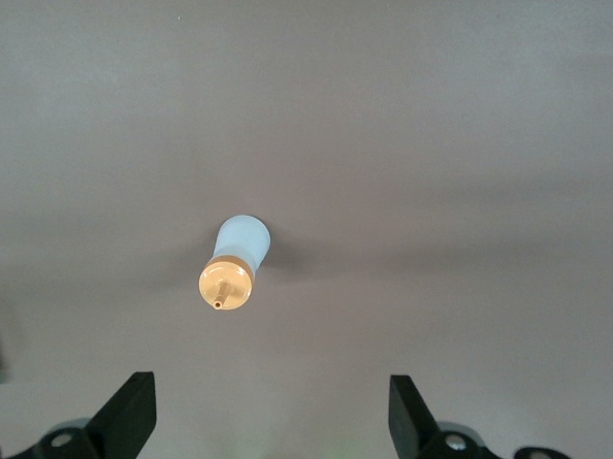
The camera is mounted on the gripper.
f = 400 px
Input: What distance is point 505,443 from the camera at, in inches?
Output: 25.9in, roughly.
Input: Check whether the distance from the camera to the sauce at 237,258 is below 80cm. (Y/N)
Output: Y
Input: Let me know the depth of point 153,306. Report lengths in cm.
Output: It's about 57.3cm away.
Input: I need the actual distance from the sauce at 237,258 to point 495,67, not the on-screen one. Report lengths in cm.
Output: Estimated: 39.0cm.
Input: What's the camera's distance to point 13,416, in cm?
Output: It's 61.9cm away.
